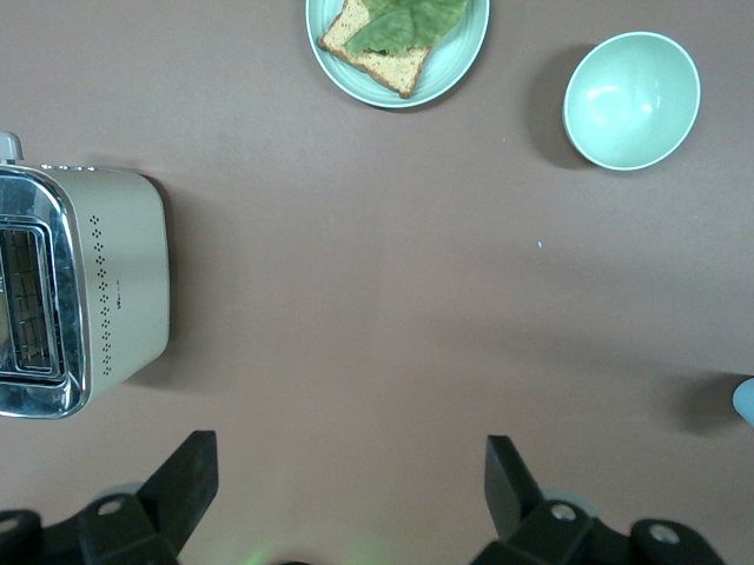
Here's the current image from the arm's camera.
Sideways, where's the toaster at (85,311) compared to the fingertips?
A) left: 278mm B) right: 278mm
A
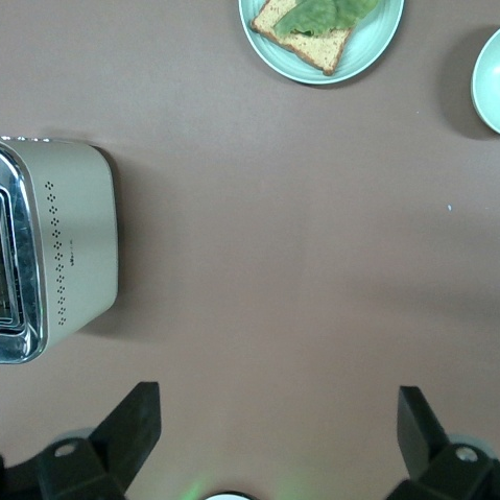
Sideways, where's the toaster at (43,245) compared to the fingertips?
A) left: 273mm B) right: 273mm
A
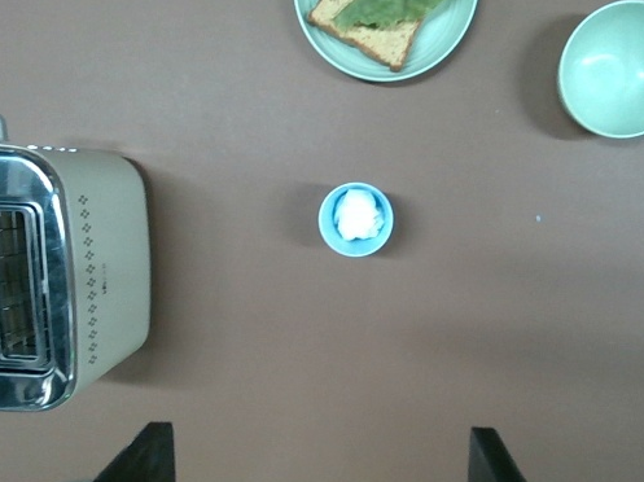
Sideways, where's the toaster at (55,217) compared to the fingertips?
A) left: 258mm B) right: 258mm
A
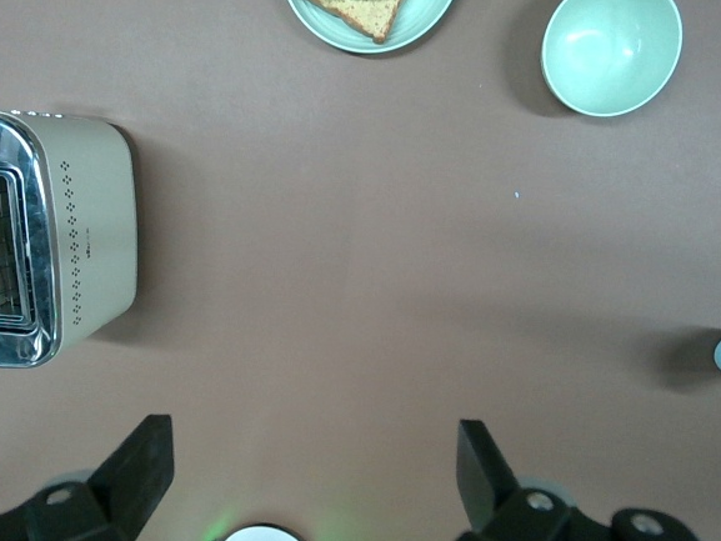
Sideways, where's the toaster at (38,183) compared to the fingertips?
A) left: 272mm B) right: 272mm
A
